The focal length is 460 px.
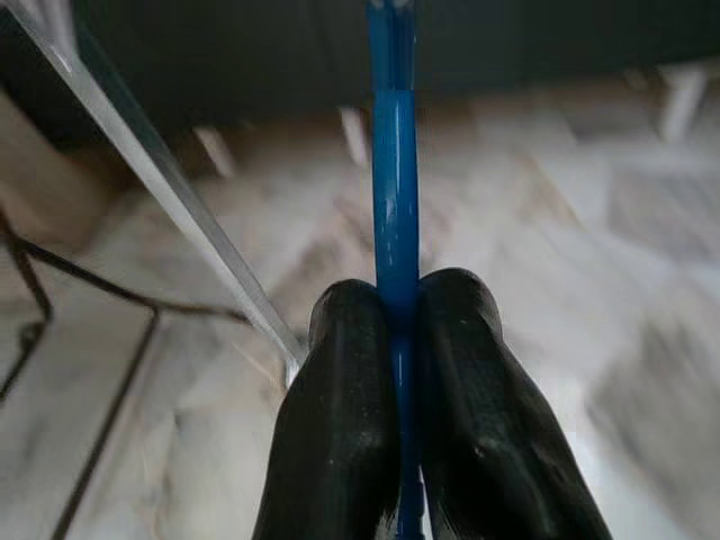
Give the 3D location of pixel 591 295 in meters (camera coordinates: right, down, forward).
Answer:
(0.418, 0.049, 0.846)

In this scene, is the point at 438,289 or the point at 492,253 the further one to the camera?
the point at 492,253

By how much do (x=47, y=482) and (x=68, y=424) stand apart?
10.2cm

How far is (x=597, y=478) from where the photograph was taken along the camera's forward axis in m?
0.670

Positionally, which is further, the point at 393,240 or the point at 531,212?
the point at 531,212

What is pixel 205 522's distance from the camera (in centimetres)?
74.0

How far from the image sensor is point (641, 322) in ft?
2.623

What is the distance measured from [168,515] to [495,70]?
0.992 meters

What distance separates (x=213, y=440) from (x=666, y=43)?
3.602ft

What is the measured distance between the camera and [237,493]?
2.482 feet

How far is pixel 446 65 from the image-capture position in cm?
88.3

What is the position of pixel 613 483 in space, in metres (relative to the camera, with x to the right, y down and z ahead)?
(0.360, 0.311, 0.662)

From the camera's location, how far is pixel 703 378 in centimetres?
72.6

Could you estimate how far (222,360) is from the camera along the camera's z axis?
914 mm

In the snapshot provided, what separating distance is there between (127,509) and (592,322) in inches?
34.19

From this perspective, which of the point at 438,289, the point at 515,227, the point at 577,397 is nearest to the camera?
the point at 438,289

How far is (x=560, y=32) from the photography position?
2.734 feet
